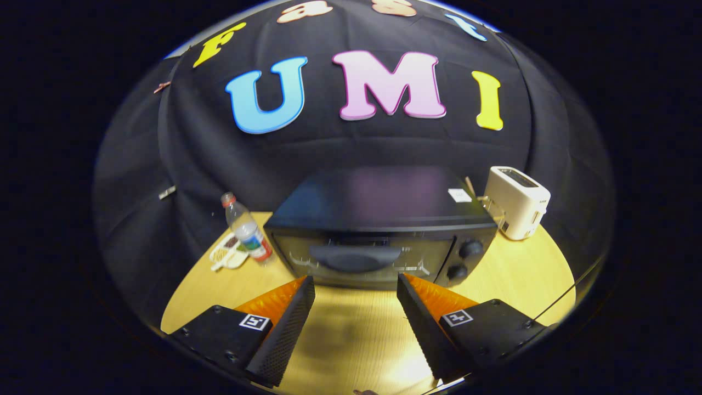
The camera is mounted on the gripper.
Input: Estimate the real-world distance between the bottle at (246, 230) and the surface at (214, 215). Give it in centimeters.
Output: 57.8 centimeters
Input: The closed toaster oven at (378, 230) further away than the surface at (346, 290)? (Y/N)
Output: N
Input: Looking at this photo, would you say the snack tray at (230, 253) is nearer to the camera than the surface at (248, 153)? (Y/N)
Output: Y
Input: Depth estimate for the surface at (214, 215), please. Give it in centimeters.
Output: 67.5 centimeters
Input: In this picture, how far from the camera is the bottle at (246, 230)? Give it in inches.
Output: 12.8 inches
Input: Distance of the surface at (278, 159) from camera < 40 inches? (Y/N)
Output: Y
